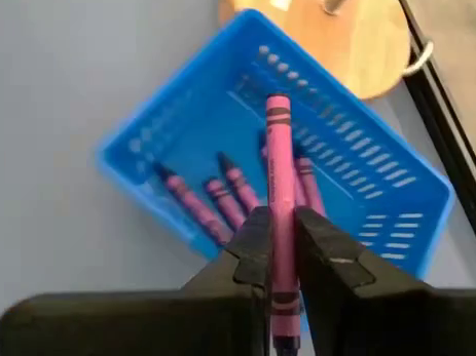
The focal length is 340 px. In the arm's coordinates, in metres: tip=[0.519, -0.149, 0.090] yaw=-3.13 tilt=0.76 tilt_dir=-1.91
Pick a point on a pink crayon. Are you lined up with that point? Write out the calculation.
Pink crayon: pixel (276, 162)
Spot straight below the gripper: (218, 253)
Gap right in the image ≈ -0.005 m (measured in the arm's xy plane; from this camera angle, the point appears right of the landing spot)
Gap up in the image ≈ 0.019 m
Image right, in the arm's axes = (cos(yaw), sin(yaw)) = (cos(-3.13), sin(-3.13)) = (-1.000, -0.012)
Image up, in the arm's axes = (-sin(yaw), cos(yaw)) = (0.012, -1.000)
Move = gap right × image right + gap up × image up = -0.005 × (-1.000, -0.012) + 0.019 × (0.012, -1.000) = (0.005, -0.019) m
New position = tip + move = (0.519, -0.149) + (0.005, -0.019) = (0.524, -0.168) m
Length of the move = √(0.005² + (-0.019)²) = 0.01965 m
Lined up (within 0.02 m)? 0.01965 < 0.02, so yes
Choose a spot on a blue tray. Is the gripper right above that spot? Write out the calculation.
Blue tray: pixel (179, 150)
Spot straight below the gripper: (218, 253)
Gap right in the image ≈ -0.026 m
Gap up in the image ≈ 0.057 m
Image right, in the arm's axes = (cos(yaw), sin(yaw)) = (cos(-3.13), sin(-3.13)) = (-1.000, -0.012)
Image up, in the arm's axes = (-sin(yaw), cos(yaw)) = (0.012, -1.000)
Move = gap right × image right + gap up × image up = -0.026 × (-1.000, -0.012) + 0.057 × (0.012, -1.000) = (0.027, -0.057) m
New position = tip + move = (0.519, -0.149) + (0.027, -0.057) = (0.546, -0.206) m
Length of the move = √(0.027² + (-0.057)²) = 0.063 m
Lined up (within 0.02 m)? 0.063 ≥ 0.02, so no
